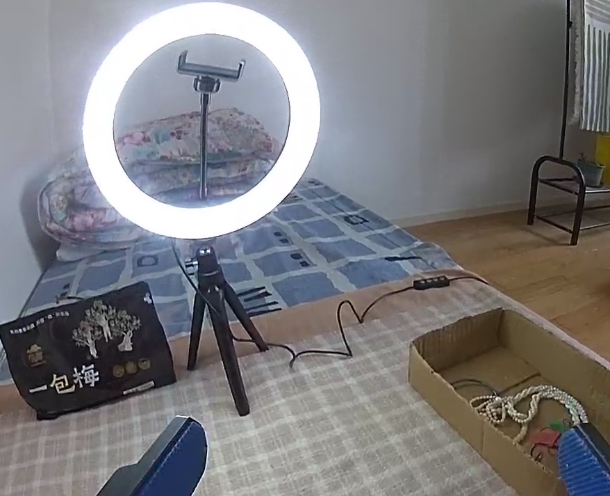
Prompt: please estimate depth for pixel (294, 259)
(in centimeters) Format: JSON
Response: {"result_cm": 98.7}

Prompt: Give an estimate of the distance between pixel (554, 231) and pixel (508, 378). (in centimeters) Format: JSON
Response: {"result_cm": 174.5}

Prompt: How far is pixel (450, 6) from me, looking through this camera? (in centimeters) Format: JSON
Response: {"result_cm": 172.0}

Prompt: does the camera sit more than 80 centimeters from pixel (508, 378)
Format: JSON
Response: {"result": false}

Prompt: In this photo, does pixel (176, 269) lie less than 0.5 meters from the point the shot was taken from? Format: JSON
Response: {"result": false}

